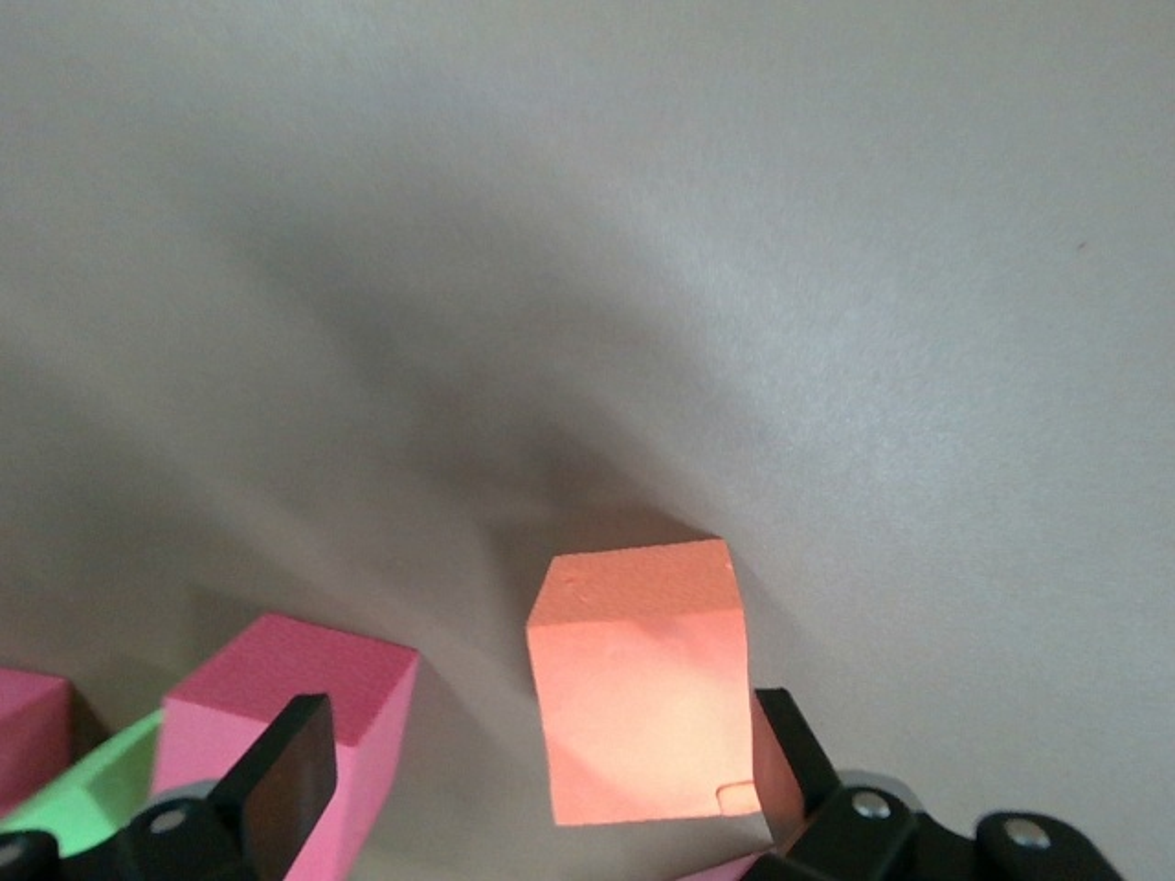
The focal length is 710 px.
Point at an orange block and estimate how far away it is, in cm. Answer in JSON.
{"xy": [637, 628], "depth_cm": 18.9}
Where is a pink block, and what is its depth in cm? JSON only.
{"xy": [33, 698], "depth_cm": 26.3}
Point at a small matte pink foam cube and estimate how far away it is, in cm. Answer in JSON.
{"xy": [217, 711], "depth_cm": 20.5}
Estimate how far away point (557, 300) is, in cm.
23.3
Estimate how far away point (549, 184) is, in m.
0.23
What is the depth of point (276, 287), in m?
0.24
